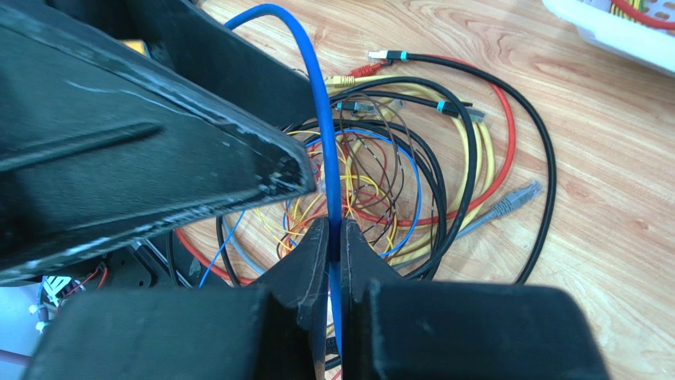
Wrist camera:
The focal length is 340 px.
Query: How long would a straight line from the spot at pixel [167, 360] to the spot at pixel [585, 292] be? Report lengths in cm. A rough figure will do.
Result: 32 centimeters
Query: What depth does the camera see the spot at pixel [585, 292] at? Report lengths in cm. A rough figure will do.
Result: 27 centimeters
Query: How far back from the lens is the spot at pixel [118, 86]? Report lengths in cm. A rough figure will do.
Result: 7 centimeters
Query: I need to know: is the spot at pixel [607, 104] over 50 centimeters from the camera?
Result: nope
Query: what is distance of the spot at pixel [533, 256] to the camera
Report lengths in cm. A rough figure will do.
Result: 28 centimeters
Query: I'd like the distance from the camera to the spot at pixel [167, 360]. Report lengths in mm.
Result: 30 millimeters
